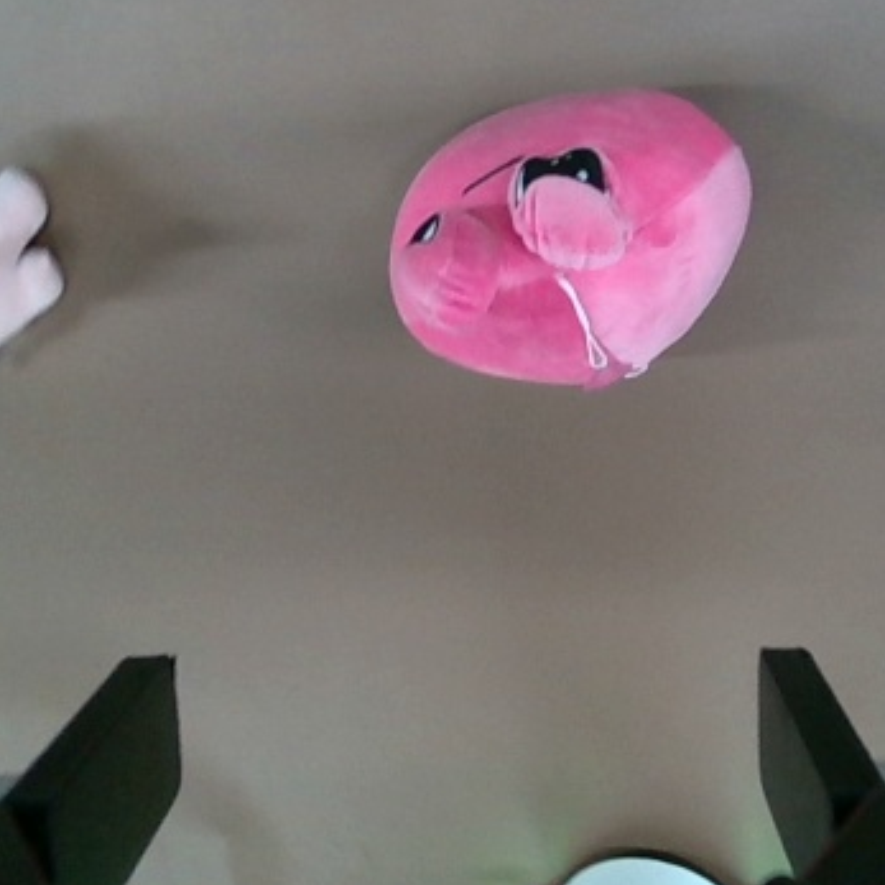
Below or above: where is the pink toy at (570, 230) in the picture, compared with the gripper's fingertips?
Above.
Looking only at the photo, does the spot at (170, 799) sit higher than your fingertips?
No.
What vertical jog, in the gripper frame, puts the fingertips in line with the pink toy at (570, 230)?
6.4 centimeters up.
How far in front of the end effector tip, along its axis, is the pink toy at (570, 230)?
Approximately 22.9 centimeters.
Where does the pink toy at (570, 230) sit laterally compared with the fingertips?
2.7 centimeters to the right.
